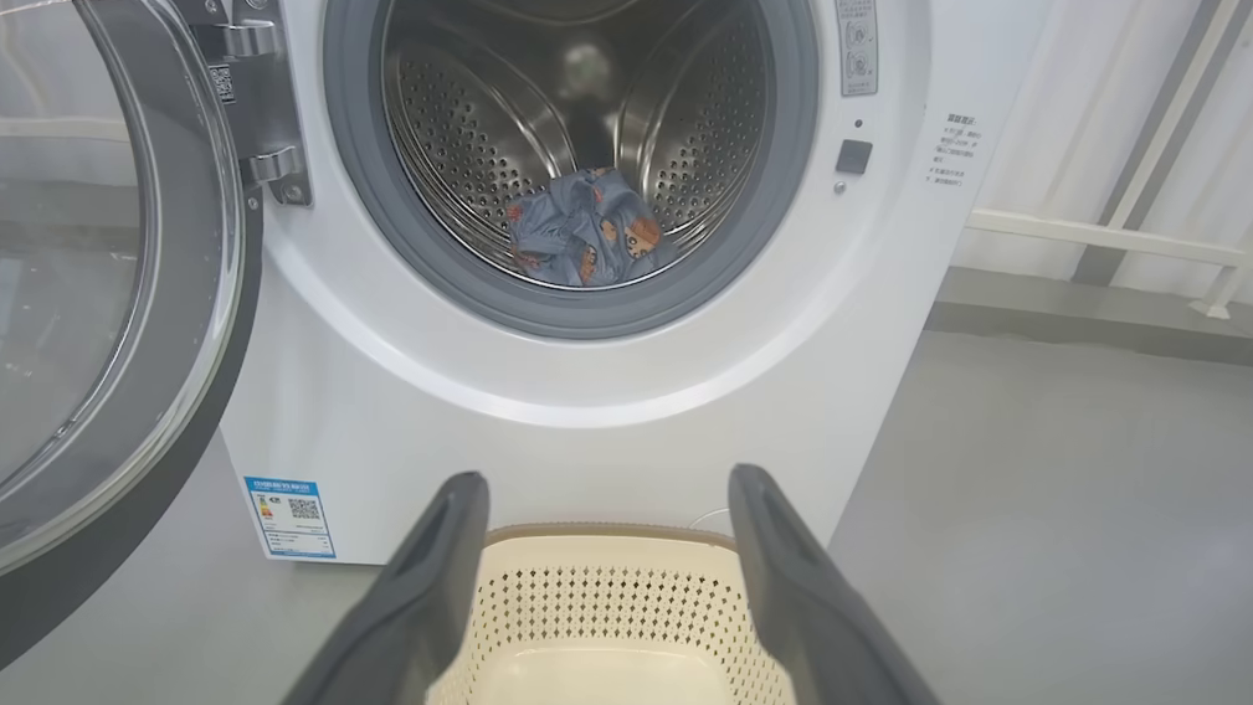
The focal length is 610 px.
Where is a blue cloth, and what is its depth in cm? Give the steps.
Pixel: (584, 227)
Edges: (513, 254), (651, 211)
Size in pixels = √((651 − 513)² + (254 − 211)²) = 145 px
True size ≈ 14.2 cm
Distance = focal length × true size / size in pixels = 610 × 14.2 / 145 = 59.7 cm
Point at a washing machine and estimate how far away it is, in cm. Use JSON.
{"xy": [193, 150], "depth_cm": 26.1}
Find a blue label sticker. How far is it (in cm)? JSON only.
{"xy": [286, 500], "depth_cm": 55.3}
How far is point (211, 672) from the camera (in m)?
0.52
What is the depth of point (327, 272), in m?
0.44
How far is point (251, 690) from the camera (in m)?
0.51
